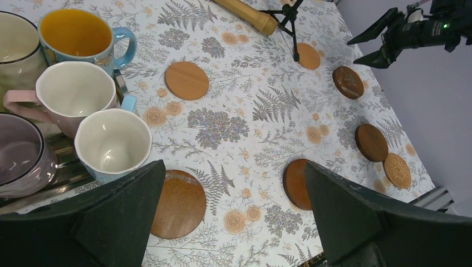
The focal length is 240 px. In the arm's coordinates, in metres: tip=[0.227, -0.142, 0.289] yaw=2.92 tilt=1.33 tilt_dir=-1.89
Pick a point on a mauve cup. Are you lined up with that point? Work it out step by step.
Mauve cup: at (26, 181)
Going straight down, the gripper lands at: (168, 215)
Gap right in the image ~ -0.174 m
Gap up in the image ~ 0.023 m
Image right, in the arm's axes = (cos(yaw), sin(yaw)) = (cos(2.92), sin(2.92)) = (-0.976, 0.220)
Image up, in the arm's axes = (-sin(yaw), cos(yaw)) = (-0.220, -0.976)
Move = gap right * image right + gap up * image up = -0.174 * (-0.976, 0.220) + 0.023 * (-0.220, -0.976) = (0.165, -0.061) m
Goal = tip + move = (0.227, -0.142) + (0.165, -0.061) = (0.392, -0.203) m
Distance to move = sqrt(0.165**2 + (-0.061)**2) = 0.176 m
Lined up (within 0.02 m)? 0.176 >= 0.02, so no
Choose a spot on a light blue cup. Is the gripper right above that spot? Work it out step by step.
Light blue cup: at (77, 37)
Going straight down, the gripper lands at: (168, 215)
Gap right in the image ~ -0.175 m
Gap up in the image ~ 0.239 m
Image right, in the arm's axes = (cos(yaw), sin(yaw)) = (cos(2.92), sin(2.92)) = (-0.976, 0.220)
Image up, in the arm's axes = (-sin(yaw), cos(yaw)) = (-0.220, -0.976)
Move = gap right * image right + gap up * image up = -0.175 * (-0.976, 0.220) + 0.239 * (-0.220, -0.976) = (0.118, -0.272) m
Goal = tip + move = (0.227, -0.142) + (0.118, -0.272) = (0.345, -0.414) m
Distance to move = sqrt(0.118**2 + (-0.272)**2) = 0.296 m
Lined up (within 0.02 m)? 0.296 >= 0.02, so no
